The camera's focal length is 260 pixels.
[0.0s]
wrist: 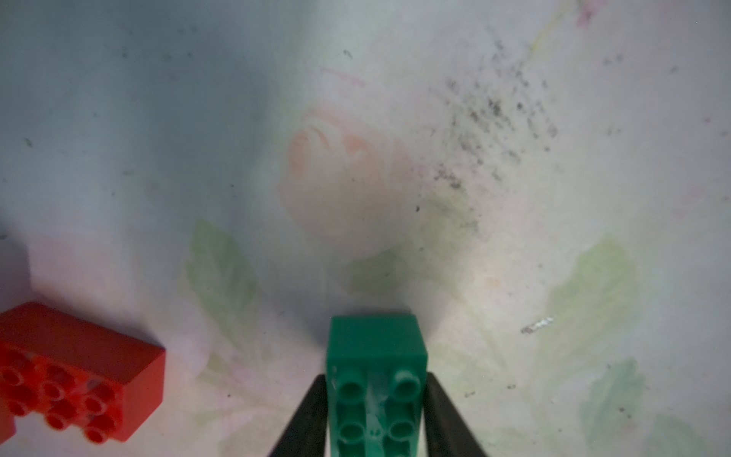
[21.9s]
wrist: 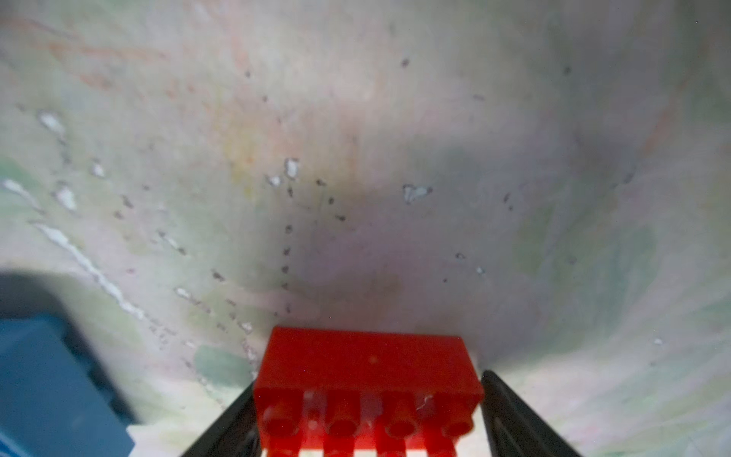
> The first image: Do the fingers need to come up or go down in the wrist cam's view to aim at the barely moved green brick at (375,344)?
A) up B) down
A
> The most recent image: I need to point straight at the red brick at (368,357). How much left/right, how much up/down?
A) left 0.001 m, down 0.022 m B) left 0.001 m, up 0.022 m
B
